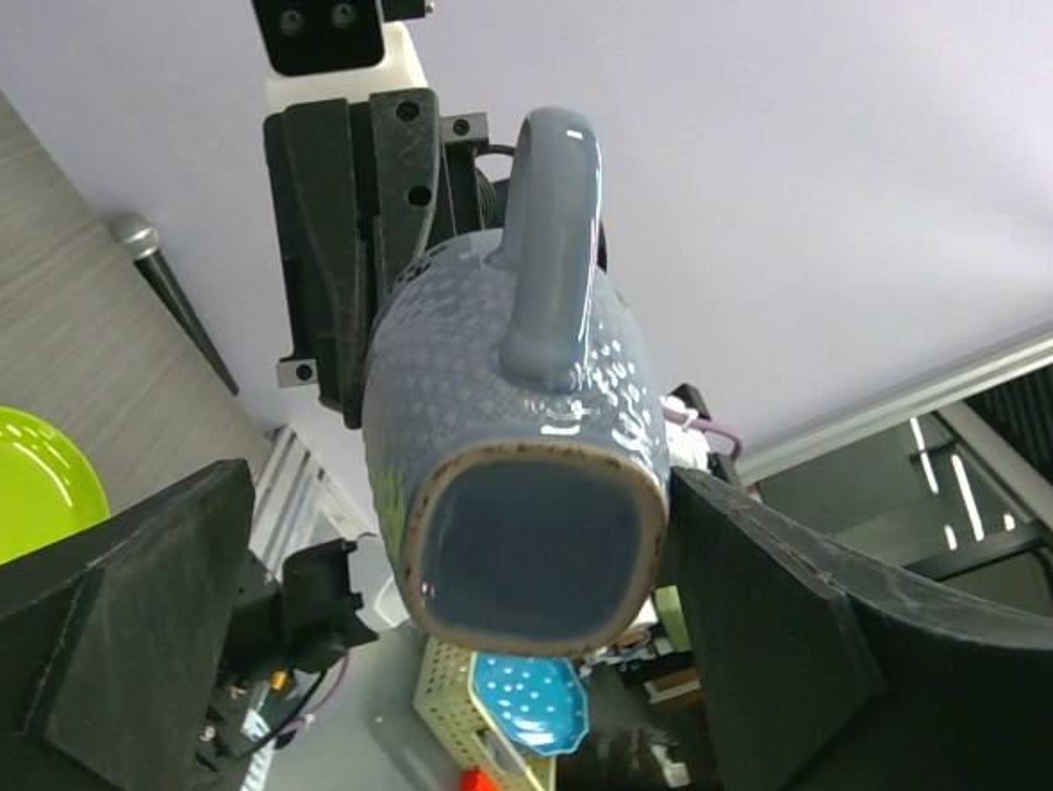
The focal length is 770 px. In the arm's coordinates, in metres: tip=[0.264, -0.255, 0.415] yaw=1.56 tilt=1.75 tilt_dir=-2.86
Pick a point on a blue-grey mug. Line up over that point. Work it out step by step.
Blue-grey mug: at (513, 407)
Spot straight below the gripper: (451, 467)
Offset right in the image: about -0.016 m, after correcting for the viewing angle (in raw pixels, the point is right of the landing spot)
Offset up in the image: about -0.016 m, after correcting for the viewing angle (in raw pixels, the point is above the landing spot)
Image right, in the arm's axes = (cos(yaw), sin(yaw)) = (cos(1.56), sin(1.56)) = (0.011, 1.000)
Image up, in the arm's axes = (-sin(yaw), cos(yaw)) = (-1.000, 0.011)
Move = offset right * image right + offset up * image up = -0.016 * (0.011, 1.000) + (-0.016) * (-1.000, 0.011) = (0.016, -0.016) m
Target = tip + move = (0.264, -0.255) + (0.016, -0.016) = (0.280, -0.271) m
Distance to move = sqrt(0.016^2 + (-0.016)^2) = 0.023 m
Lined up before moving (within 0.02 m)? 0.023 >= 0.02, so no
